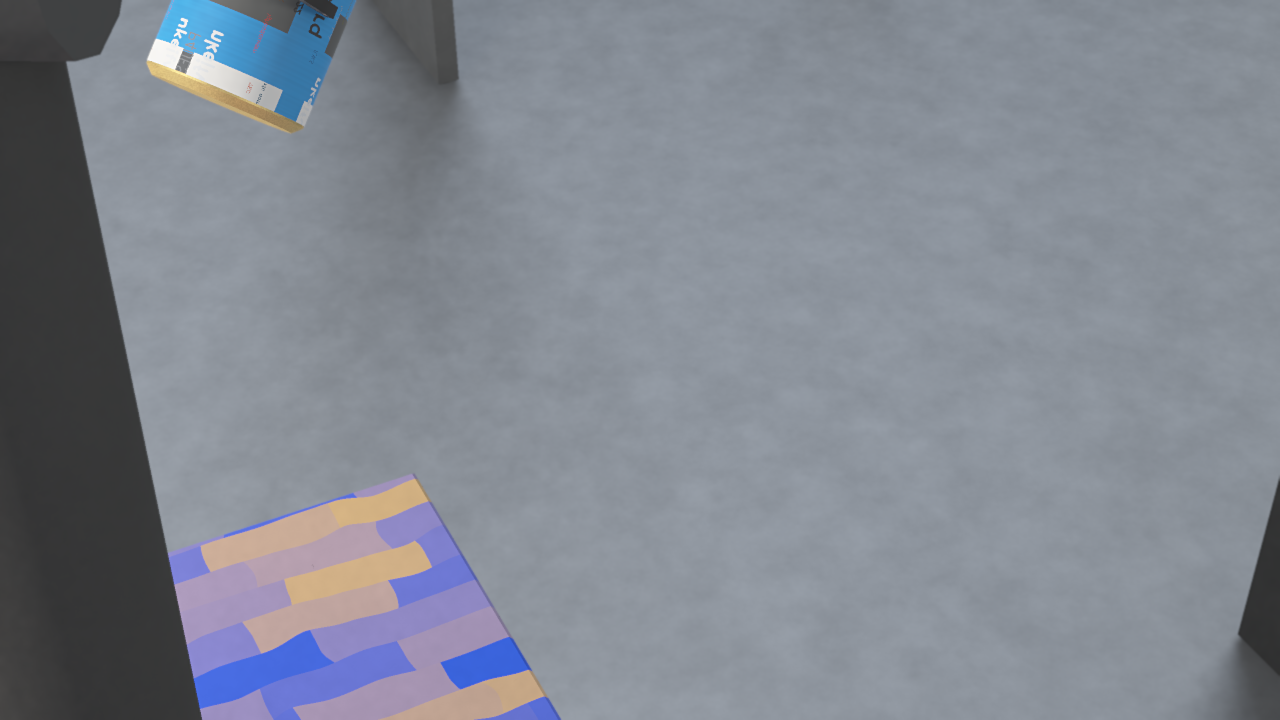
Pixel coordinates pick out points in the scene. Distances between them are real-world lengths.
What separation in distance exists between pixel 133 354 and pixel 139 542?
198.7 cm

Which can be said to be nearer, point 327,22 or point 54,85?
point 54,85

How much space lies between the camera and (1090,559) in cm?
219.2

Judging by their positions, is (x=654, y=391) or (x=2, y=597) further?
(x=654, y=391)

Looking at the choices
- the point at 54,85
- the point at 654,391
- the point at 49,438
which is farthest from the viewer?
the point at 654,391

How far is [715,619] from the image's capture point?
212.6 centimetres

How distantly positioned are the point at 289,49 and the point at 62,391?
0.344 m

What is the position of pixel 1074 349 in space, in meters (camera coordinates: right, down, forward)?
(0.557, -0.013, 2.487)

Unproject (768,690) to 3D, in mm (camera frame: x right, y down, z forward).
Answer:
(136, 349, 2046)

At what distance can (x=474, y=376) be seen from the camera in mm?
2457

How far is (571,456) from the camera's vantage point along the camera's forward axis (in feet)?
7.668

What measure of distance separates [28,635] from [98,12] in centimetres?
19.5

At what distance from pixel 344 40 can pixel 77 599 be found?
8.666ft

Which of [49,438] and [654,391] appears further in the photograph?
[654,391]

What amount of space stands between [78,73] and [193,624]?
226.4 centimetres

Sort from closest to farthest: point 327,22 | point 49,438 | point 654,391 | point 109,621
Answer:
point 49,438 < point 109,621 < point 327,22 < point 654,391

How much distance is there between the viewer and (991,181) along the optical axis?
2789mm

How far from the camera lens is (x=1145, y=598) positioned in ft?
7.035

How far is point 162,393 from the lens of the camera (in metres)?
2.437

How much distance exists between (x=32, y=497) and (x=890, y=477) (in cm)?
182.5

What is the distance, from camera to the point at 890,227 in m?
2.703

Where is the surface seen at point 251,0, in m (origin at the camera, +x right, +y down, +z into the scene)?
(-0.167, -0.154, 0.832)

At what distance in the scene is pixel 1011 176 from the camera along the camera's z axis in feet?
9.182
